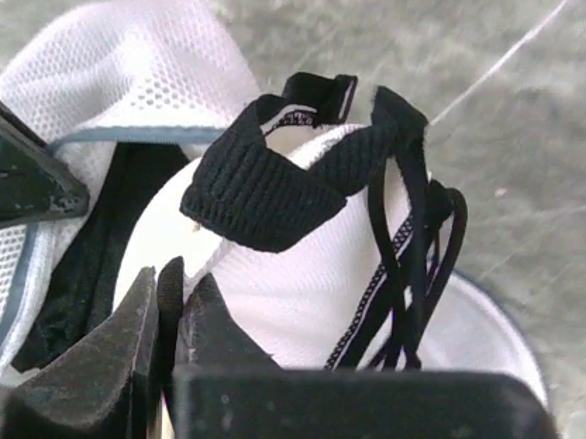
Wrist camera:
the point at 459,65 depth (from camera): 33 cm
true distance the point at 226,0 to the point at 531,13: 16 cm
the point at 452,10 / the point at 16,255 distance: 26 cm
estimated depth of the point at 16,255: 26 cm
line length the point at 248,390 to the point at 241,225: 9 cm
